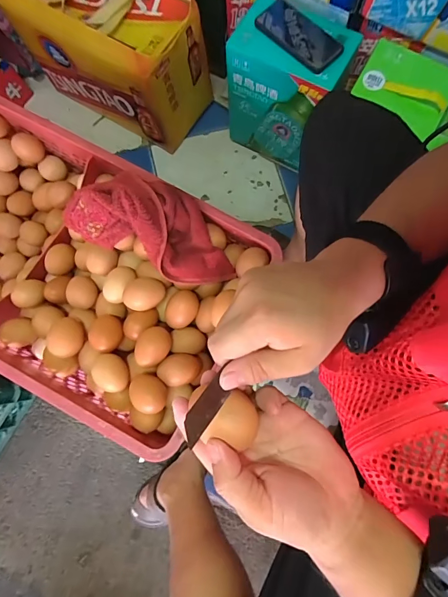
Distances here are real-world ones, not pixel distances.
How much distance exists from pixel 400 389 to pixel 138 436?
1.036 ft

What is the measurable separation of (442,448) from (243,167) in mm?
769

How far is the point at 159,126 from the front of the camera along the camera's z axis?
804 millimetres

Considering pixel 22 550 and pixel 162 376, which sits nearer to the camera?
pixel 162 376

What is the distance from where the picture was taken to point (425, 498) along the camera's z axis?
0.850 feet

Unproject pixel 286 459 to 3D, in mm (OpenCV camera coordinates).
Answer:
(43, 107, 243)

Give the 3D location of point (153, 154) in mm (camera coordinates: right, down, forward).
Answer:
(-171, -358, 894)

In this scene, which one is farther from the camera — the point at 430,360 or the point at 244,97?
the point at 244,97

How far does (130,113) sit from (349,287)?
2.454 ft

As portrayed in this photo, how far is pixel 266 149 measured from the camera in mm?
827

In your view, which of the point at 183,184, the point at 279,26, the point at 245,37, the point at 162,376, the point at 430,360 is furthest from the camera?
the point at 183,184

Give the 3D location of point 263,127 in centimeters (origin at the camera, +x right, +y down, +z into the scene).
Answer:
(8.7, -37.2, 76.4)

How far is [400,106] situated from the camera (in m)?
0.579

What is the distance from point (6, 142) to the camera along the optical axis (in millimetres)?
604

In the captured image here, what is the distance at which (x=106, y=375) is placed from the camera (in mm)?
465

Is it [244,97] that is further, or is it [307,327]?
[244,97]

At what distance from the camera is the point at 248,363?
23.0cm

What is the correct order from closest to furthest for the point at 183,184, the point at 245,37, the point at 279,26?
the point at 245,37 → the point at 279,26 → the point at 183,184

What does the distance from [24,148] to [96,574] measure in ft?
2.981

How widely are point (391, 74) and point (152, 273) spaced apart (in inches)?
20.52

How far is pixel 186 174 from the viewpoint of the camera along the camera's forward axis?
86.8cm

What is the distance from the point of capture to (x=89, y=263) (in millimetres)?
510

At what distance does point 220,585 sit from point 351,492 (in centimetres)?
31.4
